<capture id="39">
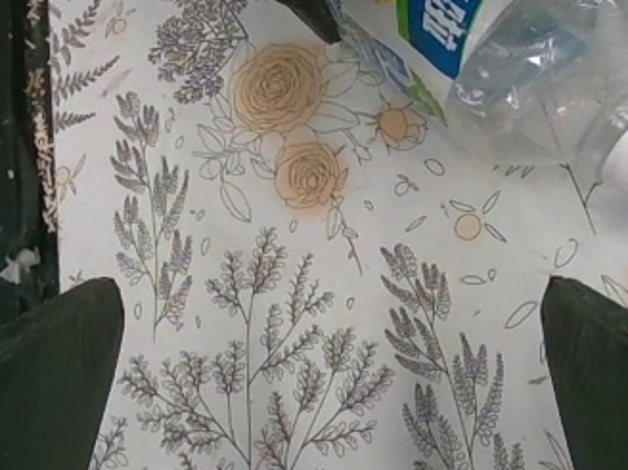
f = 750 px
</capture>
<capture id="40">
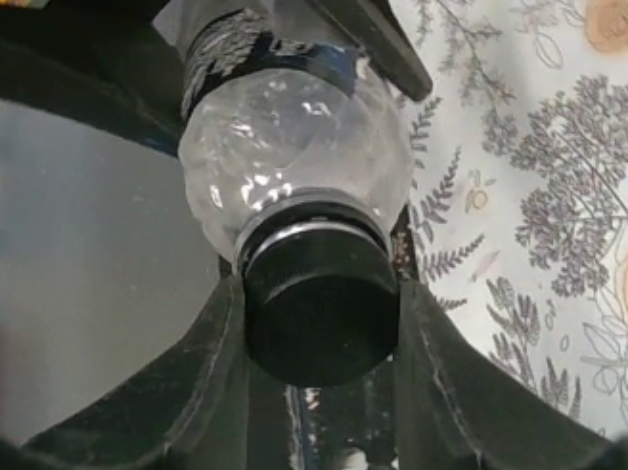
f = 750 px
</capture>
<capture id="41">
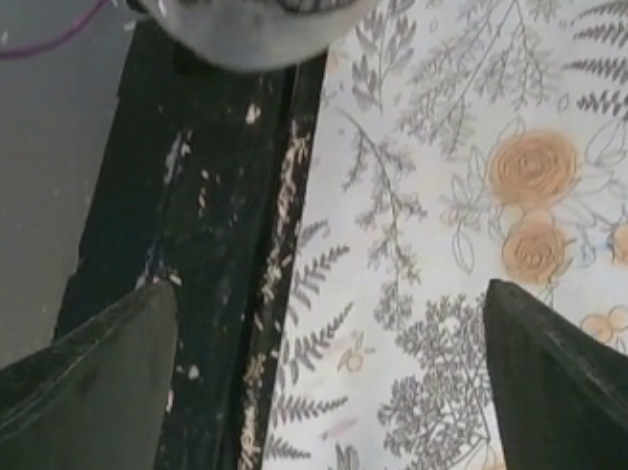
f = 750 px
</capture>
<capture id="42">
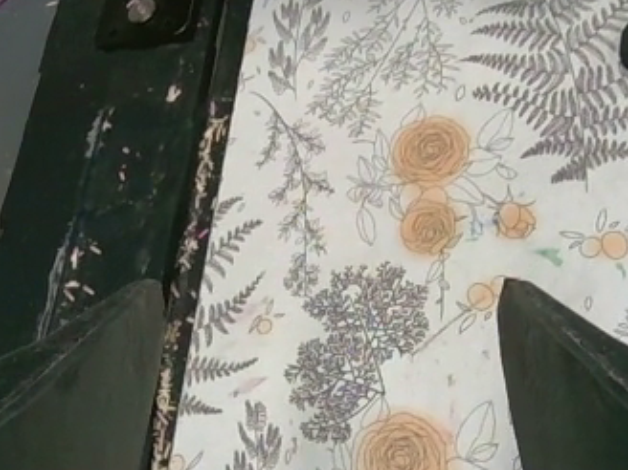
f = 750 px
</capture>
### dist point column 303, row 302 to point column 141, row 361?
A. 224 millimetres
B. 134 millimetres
A

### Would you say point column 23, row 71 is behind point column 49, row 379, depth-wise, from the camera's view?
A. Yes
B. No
A

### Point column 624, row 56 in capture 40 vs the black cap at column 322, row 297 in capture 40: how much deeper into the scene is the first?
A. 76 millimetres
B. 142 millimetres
B

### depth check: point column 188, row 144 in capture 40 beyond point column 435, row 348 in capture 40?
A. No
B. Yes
B

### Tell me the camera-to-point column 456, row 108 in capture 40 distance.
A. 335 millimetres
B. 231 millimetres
A

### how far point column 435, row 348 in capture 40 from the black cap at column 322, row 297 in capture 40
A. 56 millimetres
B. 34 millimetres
B

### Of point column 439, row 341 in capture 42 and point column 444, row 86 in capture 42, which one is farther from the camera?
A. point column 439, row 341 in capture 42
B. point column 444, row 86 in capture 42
B

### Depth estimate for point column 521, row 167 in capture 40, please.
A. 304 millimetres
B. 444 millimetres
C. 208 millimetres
A

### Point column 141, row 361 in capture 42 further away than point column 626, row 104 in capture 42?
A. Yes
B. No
B

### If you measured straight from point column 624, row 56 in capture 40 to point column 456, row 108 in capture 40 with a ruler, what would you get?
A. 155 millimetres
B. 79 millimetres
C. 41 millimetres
B

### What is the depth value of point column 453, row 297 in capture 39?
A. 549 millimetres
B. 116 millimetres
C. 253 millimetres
C

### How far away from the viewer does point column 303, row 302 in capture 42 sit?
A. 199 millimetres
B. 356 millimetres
B

